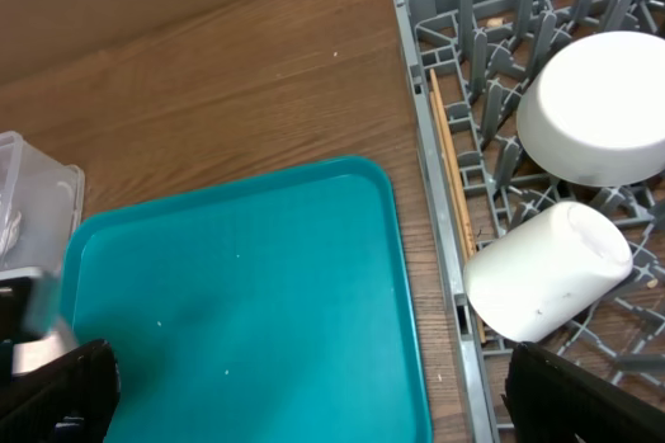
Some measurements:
Estimate depth: the white cup near column 547, row 269. Use a full sentence.
Answer:
The white cup near column 547, row 269 has a depth from the camera of 25.0 cm.
Exceeds 5 cm in width: the white cup near column 547, row 269?
Answer:
Yes.
How long is it, the white cup near column 547, row 269? Use a full sentence.
Answer:
Lengthwise, the white cup near column 547, row 269 comes in at around 10.0 cm.
